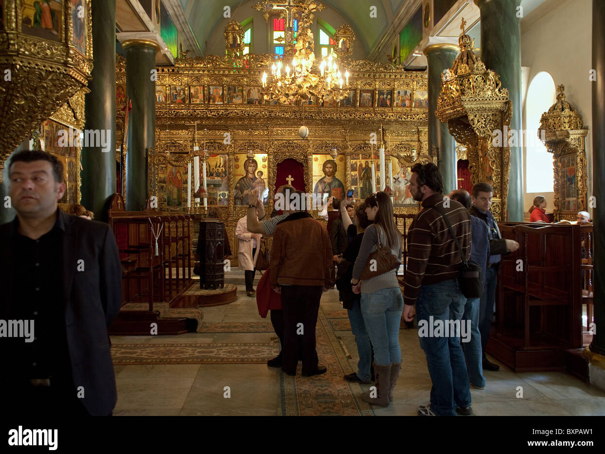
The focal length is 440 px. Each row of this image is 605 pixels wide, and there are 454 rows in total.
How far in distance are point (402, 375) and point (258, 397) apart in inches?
54.8

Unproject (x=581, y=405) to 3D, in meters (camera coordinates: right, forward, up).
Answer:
(2.17, 3.43, -1.38)

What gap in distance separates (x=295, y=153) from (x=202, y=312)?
24.9 feet

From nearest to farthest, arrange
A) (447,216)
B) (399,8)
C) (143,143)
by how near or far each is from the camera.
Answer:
(447,216)
(143,143)
(399,8)

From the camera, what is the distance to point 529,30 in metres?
12.3

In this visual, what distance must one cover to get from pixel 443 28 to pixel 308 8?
10.4 ft

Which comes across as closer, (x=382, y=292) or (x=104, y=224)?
(x=104, y=224)

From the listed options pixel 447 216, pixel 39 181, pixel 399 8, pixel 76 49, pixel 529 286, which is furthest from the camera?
pixel 399 8

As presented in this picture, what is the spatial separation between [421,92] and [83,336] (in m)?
12.8

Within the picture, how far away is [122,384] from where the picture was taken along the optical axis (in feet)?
12.7

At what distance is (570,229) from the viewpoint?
13.7ft

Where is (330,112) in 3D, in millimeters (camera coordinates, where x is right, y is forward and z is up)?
(835, 13014, 3372)

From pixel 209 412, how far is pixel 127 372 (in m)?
1.29

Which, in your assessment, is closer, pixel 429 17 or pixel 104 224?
pixel 104 224

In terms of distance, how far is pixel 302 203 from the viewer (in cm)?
402

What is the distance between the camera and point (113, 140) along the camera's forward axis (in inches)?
287

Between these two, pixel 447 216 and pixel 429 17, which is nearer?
pixel 447 216

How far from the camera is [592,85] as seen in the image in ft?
12.8

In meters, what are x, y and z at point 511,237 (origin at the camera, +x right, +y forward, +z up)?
(2.29, 4.84, -0.12)

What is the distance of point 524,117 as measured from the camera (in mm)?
12286

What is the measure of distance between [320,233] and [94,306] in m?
2.47

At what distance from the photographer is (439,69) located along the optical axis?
10.7 m

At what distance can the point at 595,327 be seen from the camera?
3.90m
